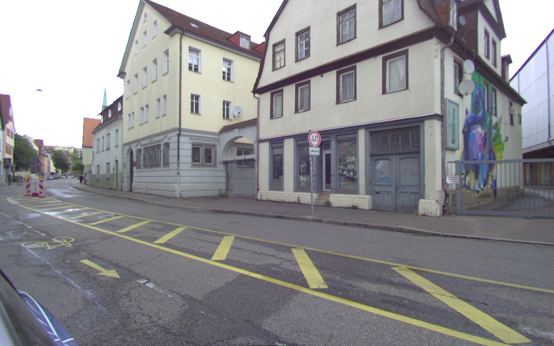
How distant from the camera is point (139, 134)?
24008mm

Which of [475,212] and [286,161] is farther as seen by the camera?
[286,161]

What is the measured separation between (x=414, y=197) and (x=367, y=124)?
11.5ft

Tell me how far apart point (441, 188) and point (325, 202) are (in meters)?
4.83

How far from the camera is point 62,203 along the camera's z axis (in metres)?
16.6

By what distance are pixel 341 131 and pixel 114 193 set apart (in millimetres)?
22437

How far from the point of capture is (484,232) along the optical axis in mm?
7795

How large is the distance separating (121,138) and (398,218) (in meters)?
26.8

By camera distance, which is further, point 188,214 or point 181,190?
point 181,190

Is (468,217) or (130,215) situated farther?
(130,215)

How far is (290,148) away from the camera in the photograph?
1573cm

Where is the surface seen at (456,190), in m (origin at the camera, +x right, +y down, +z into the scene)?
(7.26, 0.72, 11.39)

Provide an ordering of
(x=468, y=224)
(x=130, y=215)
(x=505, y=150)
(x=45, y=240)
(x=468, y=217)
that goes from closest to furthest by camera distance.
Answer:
(x=45, y=240), (x=468, y=224), (x=468, y=217), (x=130, y=215), (x=505, y=150)

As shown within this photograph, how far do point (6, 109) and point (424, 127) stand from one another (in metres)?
60.7

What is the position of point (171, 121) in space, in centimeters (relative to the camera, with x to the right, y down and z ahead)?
(-682, -332, 1932)

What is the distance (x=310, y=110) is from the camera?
14.8 m

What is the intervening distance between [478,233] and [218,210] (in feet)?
32.2

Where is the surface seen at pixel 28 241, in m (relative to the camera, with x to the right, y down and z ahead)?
(-5.59, 1.55, 6.59)

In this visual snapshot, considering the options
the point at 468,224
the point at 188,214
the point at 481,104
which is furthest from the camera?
the point at 481,104

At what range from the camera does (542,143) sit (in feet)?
109

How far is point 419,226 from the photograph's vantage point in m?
8.70

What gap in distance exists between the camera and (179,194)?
18928mm

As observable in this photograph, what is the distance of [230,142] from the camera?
66.7 ft
